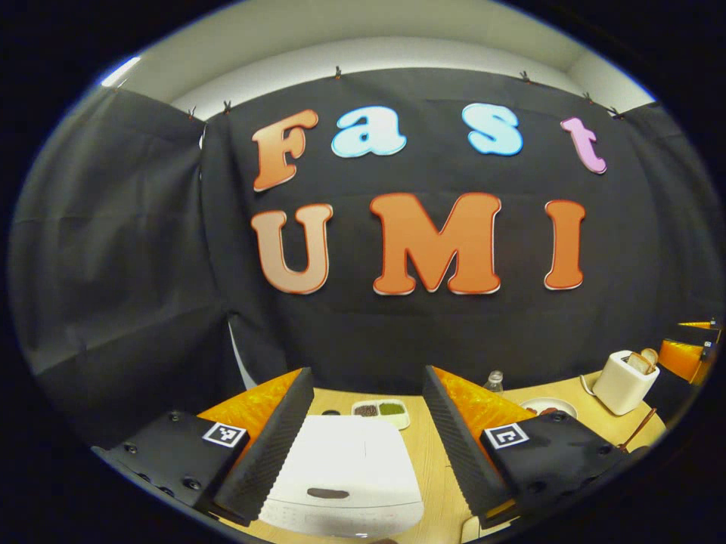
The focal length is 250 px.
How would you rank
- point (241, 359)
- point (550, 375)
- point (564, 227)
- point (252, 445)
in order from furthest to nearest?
point (241, 359), point (550, 375), point (564, 227), point (252, 445)

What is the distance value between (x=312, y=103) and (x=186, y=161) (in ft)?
1.90

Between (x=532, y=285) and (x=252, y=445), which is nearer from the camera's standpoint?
(x=252, y=445)

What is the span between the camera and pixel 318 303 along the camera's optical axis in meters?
0.77

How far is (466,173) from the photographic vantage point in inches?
21.91

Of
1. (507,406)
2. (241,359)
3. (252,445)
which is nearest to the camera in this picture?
(252,445)

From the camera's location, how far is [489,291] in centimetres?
59.1

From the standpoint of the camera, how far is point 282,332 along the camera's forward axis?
0.88m

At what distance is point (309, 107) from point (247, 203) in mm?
469

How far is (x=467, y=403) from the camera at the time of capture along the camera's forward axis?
0.09 m

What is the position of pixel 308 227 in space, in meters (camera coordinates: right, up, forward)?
(-0.170, 0.159, 0.725)

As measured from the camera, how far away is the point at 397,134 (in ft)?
1.97

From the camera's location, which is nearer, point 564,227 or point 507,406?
point 507,406

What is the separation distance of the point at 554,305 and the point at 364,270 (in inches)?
22.91

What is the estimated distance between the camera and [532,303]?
21.91 inches

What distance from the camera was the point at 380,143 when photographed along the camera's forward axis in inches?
24.35

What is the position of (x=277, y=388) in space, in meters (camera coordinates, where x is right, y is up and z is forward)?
(-0.048, -0.074, 0.114)

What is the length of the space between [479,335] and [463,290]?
166mm

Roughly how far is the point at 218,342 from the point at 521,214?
1.16m

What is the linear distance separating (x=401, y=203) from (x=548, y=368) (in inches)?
30.01

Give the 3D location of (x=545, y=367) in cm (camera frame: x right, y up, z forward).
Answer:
(59.6, -35.2, 56.1)

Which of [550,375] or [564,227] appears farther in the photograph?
[550,375]

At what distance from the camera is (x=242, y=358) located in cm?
93.3
